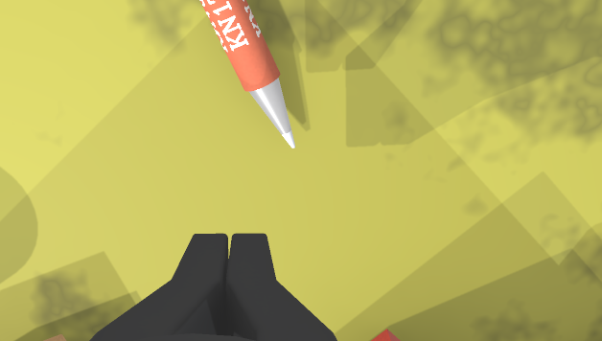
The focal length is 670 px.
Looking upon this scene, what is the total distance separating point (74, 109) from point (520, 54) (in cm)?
11.3

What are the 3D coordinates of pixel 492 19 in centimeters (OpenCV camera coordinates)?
(4.7, -3.7, 16.8)

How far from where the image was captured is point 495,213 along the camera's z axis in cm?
19.1

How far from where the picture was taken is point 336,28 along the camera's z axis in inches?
6.50

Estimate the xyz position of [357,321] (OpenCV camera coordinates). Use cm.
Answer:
(1.7, 4.5, 20.3)

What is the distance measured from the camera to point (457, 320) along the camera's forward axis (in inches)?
8.09

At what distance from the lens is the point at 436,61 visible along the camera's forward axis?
6.73 inches

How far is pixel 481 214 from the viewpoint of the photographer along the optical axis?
191 millimetres

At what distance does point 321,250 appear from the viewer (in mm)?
191

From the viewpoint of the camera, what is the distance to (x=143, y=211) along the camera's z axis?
0.18m

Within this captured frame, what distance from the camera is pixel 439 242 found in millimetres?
193

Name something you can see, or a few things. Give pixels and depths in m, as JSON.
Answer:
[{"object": "pen", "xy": [237, 31], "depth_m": 0.154}]
